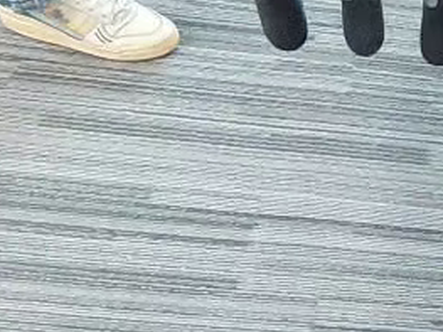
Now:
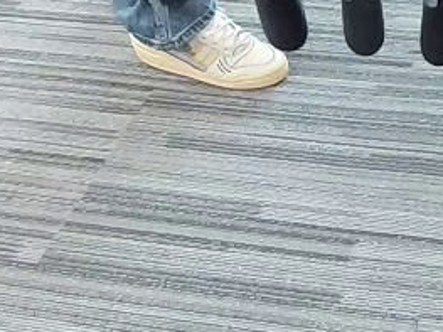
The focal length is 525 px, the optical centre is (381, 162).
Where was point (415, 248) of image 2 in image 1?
[315, 231]
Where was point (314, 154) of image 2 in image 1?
[208, 133]
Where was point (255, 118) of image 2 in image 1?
[142, 94]
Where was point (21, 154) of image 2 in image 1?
out of view
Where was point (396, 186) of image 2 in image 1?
[296, 166]
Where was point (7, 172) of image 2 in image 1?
out of view
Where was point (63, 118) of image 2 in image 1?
out of view
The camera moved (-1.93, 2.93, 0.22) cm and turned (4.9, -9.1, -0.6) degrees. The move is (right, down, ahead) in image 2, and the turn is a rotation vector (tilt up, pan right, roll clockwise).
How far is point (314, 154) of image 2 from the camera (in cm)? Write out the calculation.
Same point in image 1: (208, 133)
Lens distortion: small
Without the rotation = (208, 133) rotated by (-4.9, 9.1, 0.6) degrees = (297, 177)
Parallax in y = 177 - 154 = 23 px
Pixels from centre = 177 - 162 = 15 px
Depth = (focal length · move down - pixels from centre · move ahead) / parallax = (525 · 2.93 - 15 · 0.22) / 23 = (1538.25 - 3.3) / 23 = 1534.95 / 23 = 66.7 cm
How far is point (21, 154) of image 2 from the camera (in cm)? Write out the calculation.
Same point in image 1: out of view, so can't triangulate
Depth ≈ 70.1 cm
